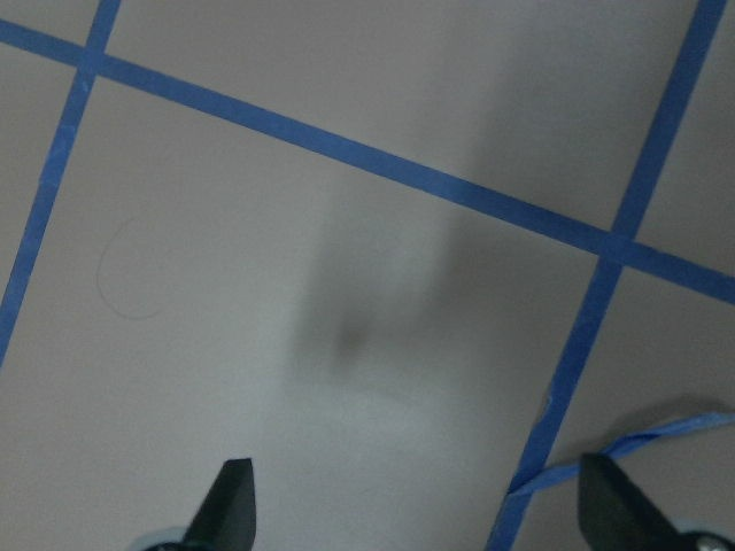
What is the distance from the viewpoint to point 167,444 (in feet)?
0.768

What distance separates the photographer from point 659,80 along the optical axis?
20.5 centimetres

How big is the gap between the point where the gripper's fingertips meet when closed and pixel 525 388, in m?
0.074

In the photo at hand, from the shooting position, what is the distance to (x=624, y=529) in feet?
0.388

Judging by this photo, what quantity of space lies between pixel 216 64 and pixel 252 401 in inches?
5.71

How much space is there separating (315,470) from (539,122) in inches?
6.70

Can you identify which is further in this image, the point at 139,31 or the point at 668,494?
the point at 139,31

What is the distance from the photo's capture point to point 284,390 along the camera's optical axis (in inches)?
8.94

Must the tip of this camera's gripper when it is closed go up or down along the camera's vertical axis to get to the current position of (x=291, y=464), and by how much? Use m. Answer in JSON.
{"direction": "down", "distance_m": 0.022}

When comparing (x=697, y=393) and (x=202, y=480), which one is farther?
(x=202, y=480)

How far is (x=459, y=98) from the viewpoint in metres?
0.215

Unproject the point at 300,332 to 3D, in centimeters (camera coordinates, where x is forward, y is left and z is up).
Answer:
(22.6, 3.0, -2.3)

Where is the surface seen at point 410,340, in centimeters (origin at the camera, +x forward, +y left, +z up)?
(22.0, -1.6, -2.6)

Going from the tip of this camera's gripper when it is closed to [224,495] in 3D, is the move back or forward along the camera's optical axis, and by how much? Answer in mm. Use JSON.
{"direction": "back", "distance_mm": 35}

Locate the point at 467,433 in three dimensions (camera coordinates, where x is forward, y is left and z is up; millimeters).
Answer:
(218, -40, -64)

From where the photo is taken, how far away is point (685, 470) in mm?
207

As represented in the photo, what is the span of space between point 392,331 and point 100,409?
0.136 meters

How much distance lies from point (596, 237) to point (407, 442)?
0.369 ft

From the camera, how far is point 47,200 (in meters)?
0.239

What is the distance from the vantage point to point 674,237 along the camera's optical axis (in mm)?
205

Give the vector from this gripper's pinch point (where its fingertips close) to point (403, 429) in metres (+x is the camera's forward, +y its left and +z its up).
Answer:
(0.061, -0.001, -0.006)

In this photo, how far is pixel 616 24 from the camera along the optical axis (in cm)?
20.7

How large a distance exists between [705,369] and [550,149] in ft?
0.341

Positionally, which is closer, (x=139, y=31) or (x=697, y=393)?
(x=697, y=393)

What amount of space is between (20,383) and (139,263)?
0.081 meters
